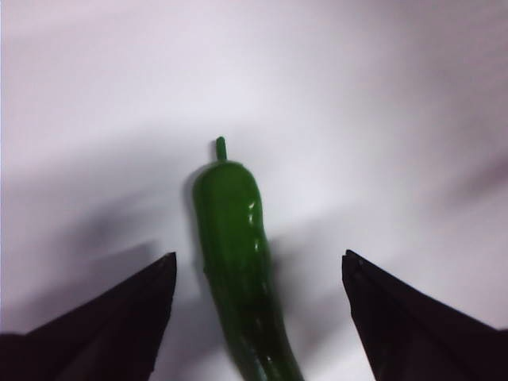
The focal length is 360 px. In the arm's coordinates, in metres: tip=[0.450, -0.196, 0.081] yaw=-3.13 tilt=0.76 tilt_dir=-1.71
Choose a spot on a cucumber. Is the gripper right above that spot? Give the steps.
Cucumber: at (236, 255)
Going straight down, the gripper lands at: (250, 278)
Gap right in the picture ≈ -0.007 m
Gap up in the picture ≈ 0.010 m
Picture right, in the arm's axes = (cos(yaw), sin(yaw)) = (cos(-3.13), sin(-3.13)) = (-1.000, -0.012)
Picture up, in the arm's axes = (-sin(yaw), cos(yaw)) = (0.012, -1.000)
Move = gap right × picture right + gap up × picture up = -0.007 × (-1.000, -0.012) + 0.010 × (0.012, -1.000) = (0.007, -0.010) m
Goal = tip + move = (0.450, -0.196) + (0.007, -0.010) = (0.457, -0.206) m
Length of the move = √(0.007² + (-0.010)²) = 0.012 m
Lined up (within 0.02 m)? 0.012 < 0.02, so yes
